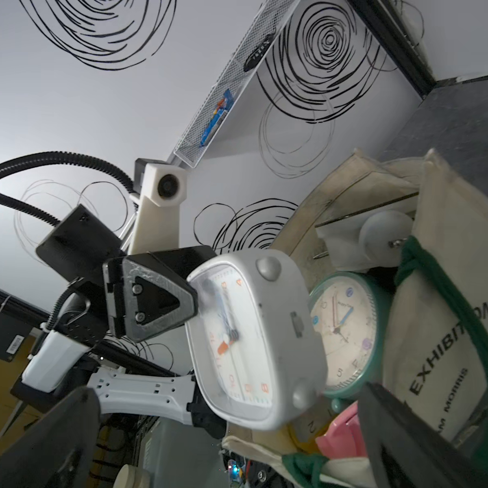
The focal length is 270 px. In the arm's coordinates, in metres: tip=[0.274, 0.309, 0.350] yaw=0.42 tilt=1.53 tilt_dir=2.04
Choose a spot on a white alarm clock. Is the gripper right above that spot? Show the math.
White alarm clock: pixel (253, 339)
Spot straight below the gripper: right of the image
Error right in the image ≈ -0.007 m
Error up in the image ≈ 0.043 m
Image right, in the arm's axes = (cos(yaw), sin(yaw)) = (cos(0.42), sin(0.42)) = (0.913, 0.408)
Image up, in the arm's axes = (-sin(yaw), cos(yaw)) = (-0.408, 0.913)
Move = error right · image right + error up · image up = -0.007 · (0.913, 0.408) + 0.043 · (-0.408, 0.913) = (-0.024, 0.036) m
Goal = tip + move = (0.274, 0.309) + (-0.024, 0.036) = (0.250, 0.345) m
Length of the move = √((-0.024)² + 0.036²) = 0.043 m
Lined up (within 0.02 m)? 0.043 ≥ 0.02, so no
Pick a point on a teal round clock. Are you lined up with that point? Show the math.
Teal round clock: pixel (348, 302)
Spot straight below the gripper: right of the image
Error right in the image ≈ -0.001 m
Error up in the image ≈ 0.169 m
Image right, in the arm's axes = (cos(yaw), sin(yaw)) = (cos(0.42), sin(0.42)) = (0.913, 0.408)
Image up, in the arm's axes = (-sin(yaw), cos(yaw)) = (-0.408, 0.913)
Move = error right · image right + error up · image up = -0.001 · (0.913, 0.408) + 0.169 · (-0.408, 0.913) = (-0.070, 0.154) m
Goal = tip + move = (0.274, 0.309) + (-0.070, 0.154) = (0.204, 0.463) m
Length of the move = √((-0.070)² + 0.154²) = 0.169 m
Lined up (within 0.02 m)? 0.169 ≥ 0.02, so no
